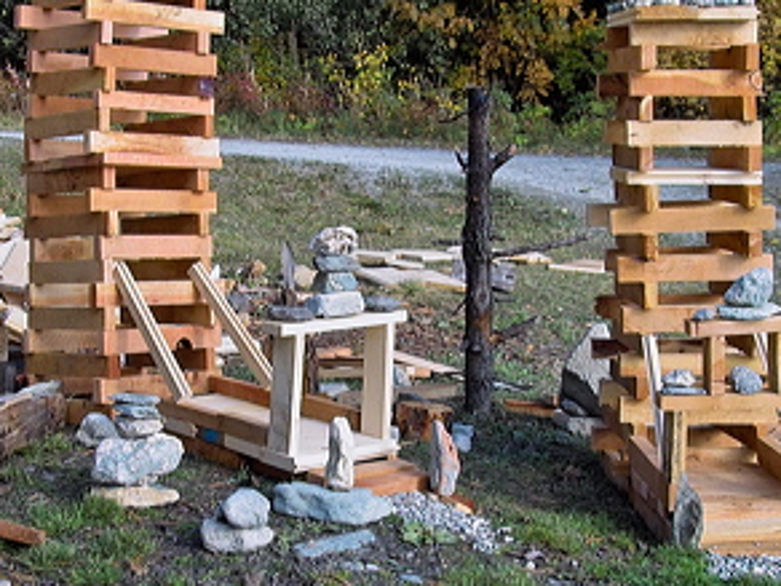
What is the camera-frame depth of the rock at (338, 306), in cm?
489.1
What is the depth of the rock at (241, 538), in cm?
418.8
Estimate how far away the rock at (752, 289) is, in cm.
484.8
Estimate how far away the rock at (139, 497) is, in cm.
460.5
